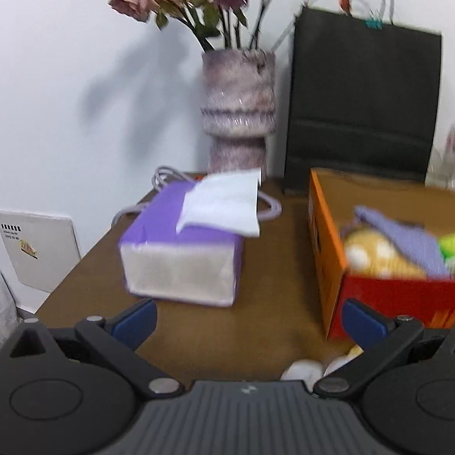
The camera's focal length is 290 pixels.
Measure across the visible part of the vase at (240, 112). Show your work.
True size ≈ 12.2 cm
Edge pixels: (201, 112), (274, 113)
Size in the image = √((274 − 201)² + (113 − 112)²) = 73 px
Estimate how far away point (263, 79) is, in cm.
42.3
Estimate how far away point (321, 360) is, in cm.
20.3
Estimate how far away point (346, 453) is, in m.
0.038
